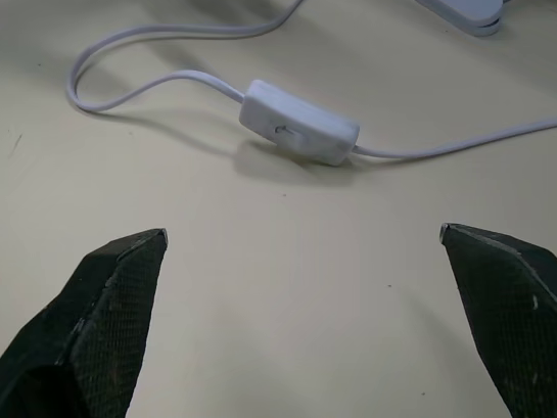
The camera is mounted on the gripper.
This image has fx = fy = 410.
The spot at 277,347: more than 91 mm from the lens or not?
Yes
Is the spot at 388,385 nearer the camera than the spot at 470,239 is?
No
Less than 100 mm from the camera: is that where the spot at 367,147 is?
No
Tell me how far it is between the spot at 470,239 and the spot at 117,156. Measure in millimeters.
193
The spot at 135,183 is how far from the camera? Measure in millimeters.
215
